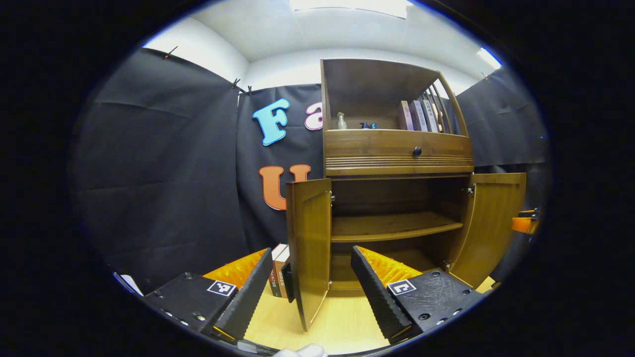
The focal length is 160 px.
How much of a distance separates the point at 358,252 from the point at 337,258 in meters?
0.70

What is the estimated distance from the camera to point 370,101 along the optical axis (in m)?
0.73

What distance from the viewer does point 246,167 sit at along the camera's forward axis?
0.91 metres

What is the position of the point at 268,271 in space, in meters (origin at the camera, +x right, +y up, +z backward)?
(-0.043, -0.099, -0.123)

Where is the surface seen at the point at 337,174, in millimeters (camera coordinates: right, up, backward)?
(62, 19, -427)

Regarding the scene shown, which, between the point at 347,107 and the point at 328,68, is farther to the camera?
the point at 347,107

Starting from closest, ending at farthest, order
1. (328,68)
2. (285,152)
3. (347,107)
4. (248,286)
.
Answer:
(248,286) < (328,68) < (347,107) < (285,152)

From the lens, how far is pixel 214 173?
0.73 metres

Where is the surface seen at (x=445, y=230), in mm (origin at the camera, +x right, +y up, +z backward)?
(460, -199, -386)

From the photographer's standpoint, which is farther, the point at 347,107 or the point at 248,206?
the point at 248,206

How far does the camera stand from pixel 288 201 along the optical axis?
18.8 cm

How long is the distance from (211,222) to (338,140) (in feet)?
2.48

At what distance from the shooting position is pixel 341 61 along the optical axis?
0.45 m

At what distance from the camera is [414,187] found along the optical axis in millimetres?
707

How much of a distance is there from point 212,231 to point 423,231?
94.7 centimetres

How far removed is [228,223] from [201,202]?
232 millimetres

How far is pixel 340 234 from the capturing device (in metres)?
0.49

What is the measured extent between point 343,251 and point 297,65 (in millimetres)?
1850

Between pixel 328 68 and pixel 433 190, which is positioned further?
pixel 433 190

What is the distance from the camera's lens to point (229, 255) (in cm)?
74.1

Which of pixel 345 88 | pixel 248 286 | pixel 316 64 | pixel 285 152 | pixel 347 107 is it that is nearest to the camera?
pixel 248 286

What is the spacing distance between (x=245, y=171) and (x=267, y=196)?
222 mm

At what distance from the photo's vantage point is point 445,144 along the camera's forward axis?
37.3 centimetres
